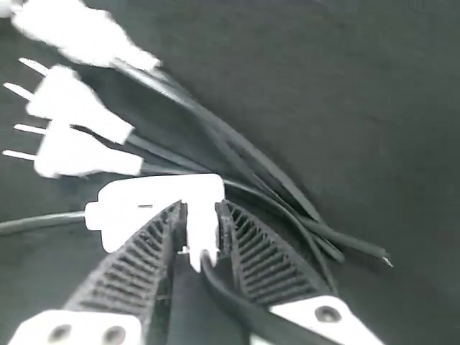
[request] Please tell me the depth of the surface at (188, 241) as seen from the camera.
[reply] 118 mm.
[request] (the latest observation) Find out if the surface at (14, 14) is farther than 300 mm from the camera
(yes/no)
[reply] No.
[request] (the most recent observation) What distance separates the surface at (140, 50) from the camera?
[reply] 158 mm.
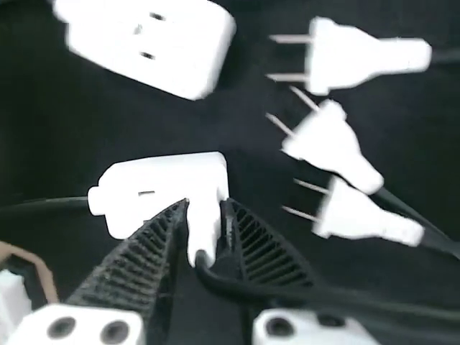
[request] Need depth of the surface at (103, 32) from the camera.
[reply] 102 mm.
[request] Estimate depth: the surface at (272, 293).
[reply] 84 mm.
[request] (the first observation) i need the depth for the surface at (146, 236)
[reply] 106 mm.
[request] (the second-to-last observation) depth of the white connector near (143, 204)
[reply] 128 mm.
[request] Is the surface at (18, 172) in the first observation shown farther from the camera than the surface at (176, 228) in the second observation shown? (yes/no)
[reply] Yes.
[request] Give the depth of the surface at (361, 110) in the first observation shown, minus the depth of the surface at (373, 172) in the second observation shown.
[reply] 34 mm.
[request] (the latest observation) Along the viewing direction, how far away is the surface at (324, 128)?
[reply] 123 mm.
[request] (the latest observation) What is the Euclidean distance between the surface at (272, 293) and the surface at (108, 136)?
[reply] 91 mm.
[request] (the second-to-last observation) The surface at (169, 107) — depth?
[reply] 155 mm.
